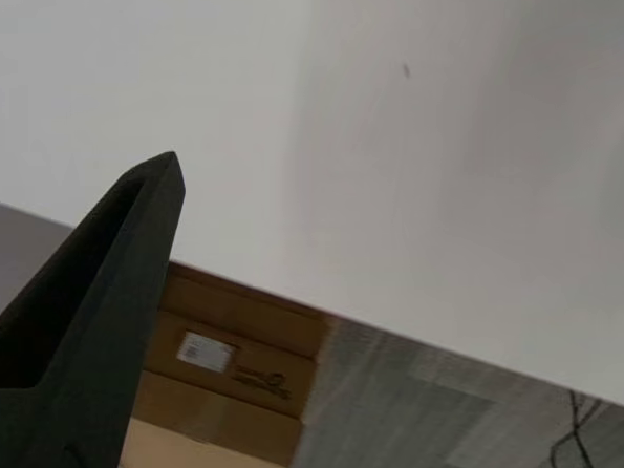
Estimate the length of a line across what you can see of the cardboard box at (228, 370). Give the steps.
Actual size ≈ 8.6 cm
Edges: (221, 393), (240, 335)
Size in the image = √((240 - 221)² + (393 - 335)²) = 61 px
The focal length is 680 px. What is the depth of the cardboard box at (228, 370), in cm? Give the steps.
Distance from the camera = focal length × actual size / size in the image = 680 × 8.6 / 61 = 95.9 cm
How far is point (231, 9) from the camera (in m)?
0.20
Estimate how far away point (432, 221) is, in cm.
24.4
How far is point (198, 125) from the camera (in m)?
0.24
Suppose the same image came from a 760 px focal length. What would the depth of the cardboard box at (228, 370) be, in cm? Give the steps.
Distance from the camera = focal length × actual size / size in the image = 760 × 8.6 / 61 = 107.1 cm
